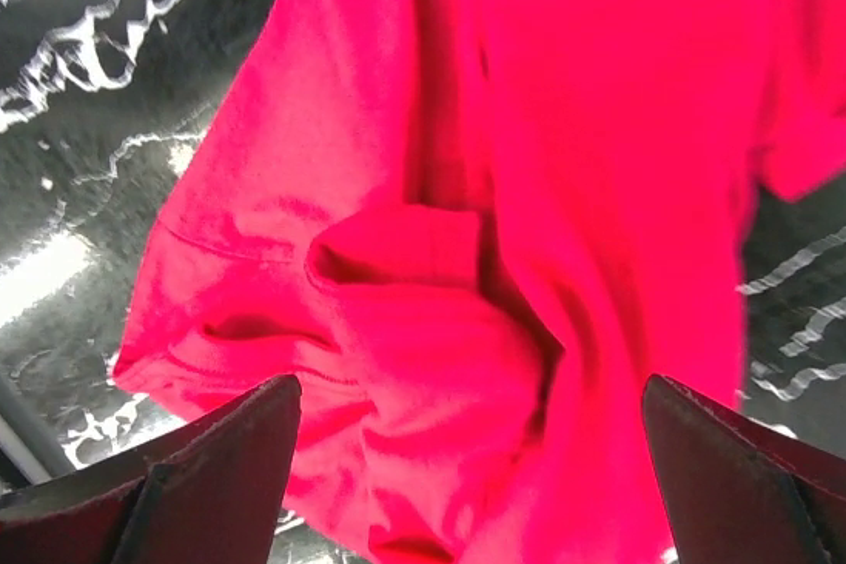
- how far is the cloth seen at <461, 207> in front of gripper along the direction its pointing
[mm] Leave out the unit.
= 77
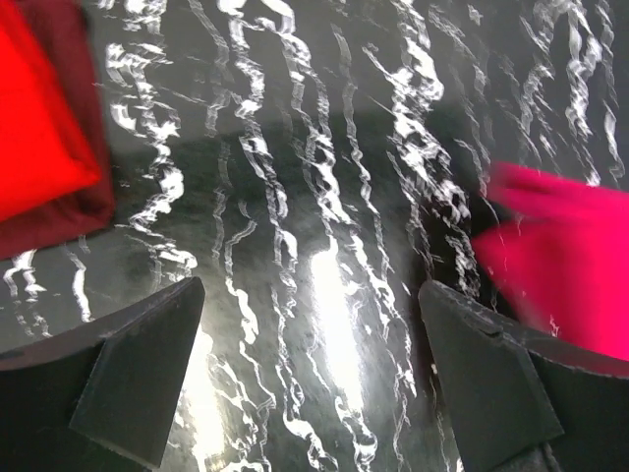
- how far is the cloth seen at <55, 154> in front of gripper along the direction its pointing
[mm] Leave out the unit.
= 139
